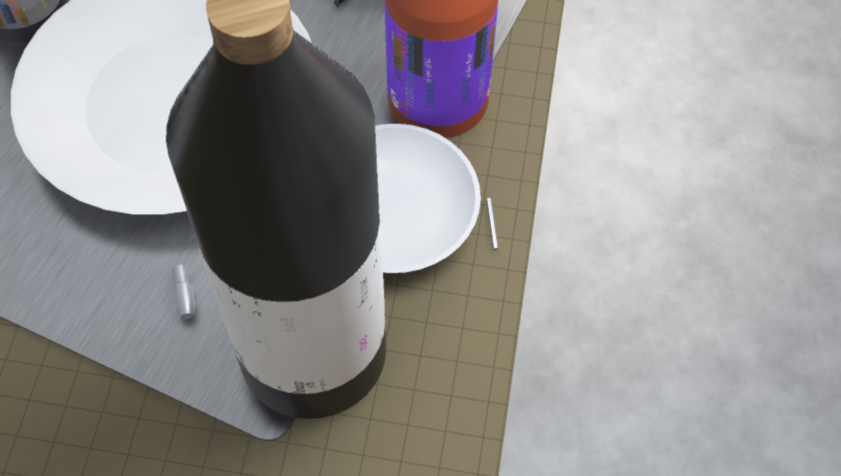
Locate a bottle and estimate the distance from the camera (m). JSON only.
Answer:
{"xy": [285, 207], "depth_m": 0.463}

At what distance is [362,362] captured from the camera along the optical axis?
2.070ft

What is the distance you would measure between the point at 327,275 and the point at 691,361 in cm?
99.4

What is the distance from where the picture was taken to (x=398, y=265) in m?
0.702

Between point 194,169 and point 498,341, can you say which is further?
point 498,341

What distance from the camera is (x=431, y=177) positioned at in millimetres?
742

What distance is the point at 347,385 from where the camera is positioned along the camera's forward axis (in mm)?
641

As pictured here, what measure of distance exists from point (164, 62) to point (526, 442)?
75.7cm

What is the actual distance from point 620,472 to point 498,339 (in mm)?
725

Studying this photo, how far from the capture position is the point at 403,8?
0.663 metres

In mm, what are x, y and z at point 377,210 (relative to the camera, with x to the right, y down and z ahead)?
(-20, -13, 533)

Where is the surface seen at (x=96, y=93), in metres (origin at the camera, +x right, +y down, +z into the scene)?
(-0.217, -0.097, 0.774)

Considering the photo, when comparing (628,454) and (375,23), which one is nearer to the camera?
(375,23)

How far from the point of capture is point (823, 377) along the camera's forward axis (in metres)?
1.421

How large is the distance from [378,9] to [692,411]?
0.779 meters

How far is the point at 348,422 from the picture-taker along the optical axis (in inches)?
26.36

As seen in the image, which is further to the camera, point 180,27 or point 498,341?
point 180,27

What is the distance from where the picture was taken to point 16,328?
0.697m
